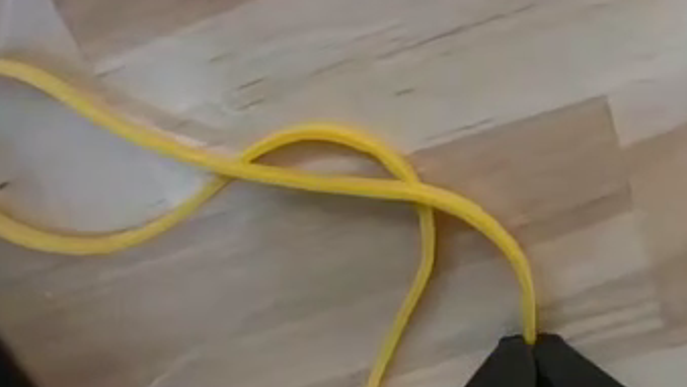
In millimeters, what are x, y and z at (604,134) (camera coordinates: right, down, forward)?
(33, -8, 80)

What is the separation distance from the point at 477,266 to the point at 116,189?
0.053m

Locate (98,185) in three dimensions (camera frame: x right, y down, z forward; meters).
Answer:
(-0.035, -0.001, 0.104)

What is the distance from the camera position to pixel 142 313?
0.366 ft

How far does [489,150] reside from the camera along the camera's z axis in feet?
0.279

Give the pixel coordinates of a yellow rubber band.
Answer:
[256, 159]

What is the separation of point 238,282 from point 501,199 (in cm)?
4.3

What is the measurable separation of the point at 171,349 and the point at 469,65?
6.8 centimetres

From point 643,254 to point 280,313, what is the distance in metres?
0.055

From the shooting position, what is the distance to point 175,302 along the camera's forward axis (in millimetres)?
109

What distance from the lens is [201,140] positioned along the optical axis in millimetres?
96

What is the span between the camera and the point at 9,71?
0.099 meters

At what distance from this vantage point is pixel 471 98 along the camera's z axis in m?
0.083

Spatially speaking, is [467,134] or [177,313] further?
[177,313]

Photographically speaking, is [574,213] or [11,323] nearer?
[574,213]

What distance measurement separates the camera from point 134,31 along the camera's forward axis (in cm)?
9.3

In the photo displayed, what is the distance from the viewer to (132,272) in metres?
0.109

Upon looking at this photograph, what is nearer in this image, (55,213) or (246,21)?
(246,21)
